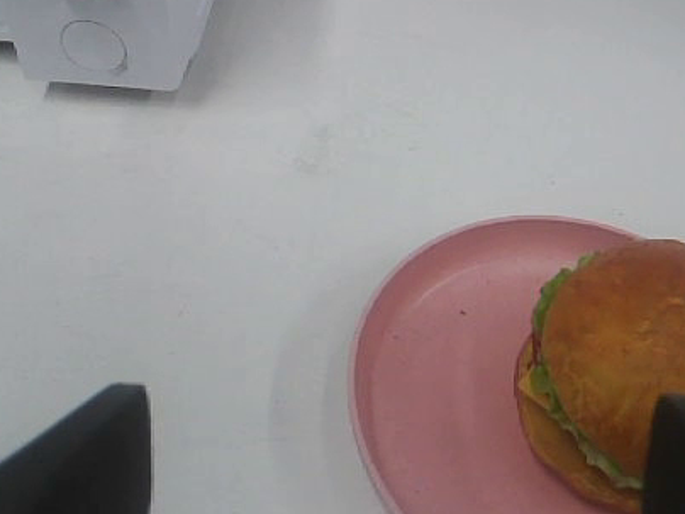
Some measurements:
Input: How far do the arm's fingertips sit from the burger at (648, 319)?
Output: 0.217 m.
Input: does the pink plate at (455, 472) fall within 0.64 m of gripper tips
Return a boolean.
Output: True
